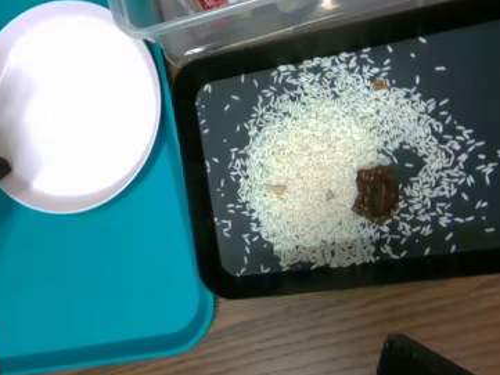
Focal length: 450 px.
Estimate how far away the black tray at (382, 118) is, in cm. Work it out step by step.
Actual span ≈ 19.3 cm
Endpoints: (365, 21), (410, 280)
Apparent span = √((410 − 365)² + (280 − 21)²) = 263 px
Depth = focal length × actual span / apparent span = 450 × 19.3 / 263 = 33.0 cm
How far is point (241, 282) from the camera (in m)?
0.37
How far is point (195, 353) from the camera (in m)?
0.39
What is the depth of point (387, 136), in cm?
34.5
